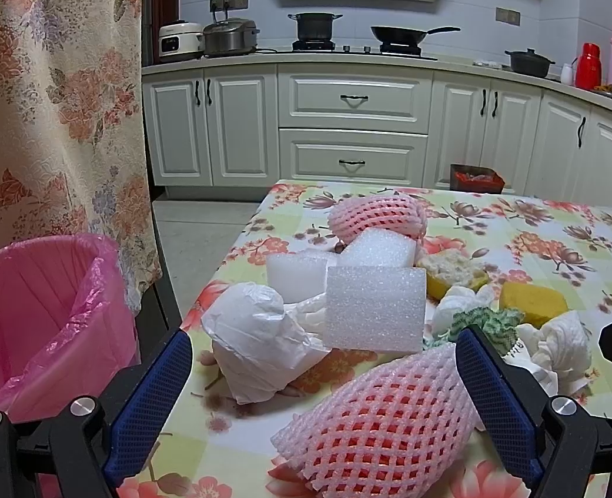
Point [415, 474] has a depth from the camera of 0.152 m.
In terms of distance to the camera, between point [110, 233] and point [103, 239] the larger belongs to point [110, 233].
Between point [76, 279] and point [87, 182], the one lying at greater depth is point [87, 182].
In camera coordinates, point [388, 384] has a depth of 0.182 m.
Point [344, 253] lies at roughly 0.303 m from the camera.
